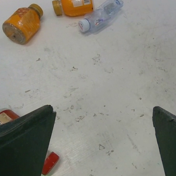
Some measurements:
remaining stroke from fingertips to the red-capped bottle located at column 1, row 118: 69 mm
Euclidean distance to the loose red cap located at column 50, row 163 from fingertips: 213 mm
the red-capped bottle located at column 1, row 118 side relative to gripper (left/right): left
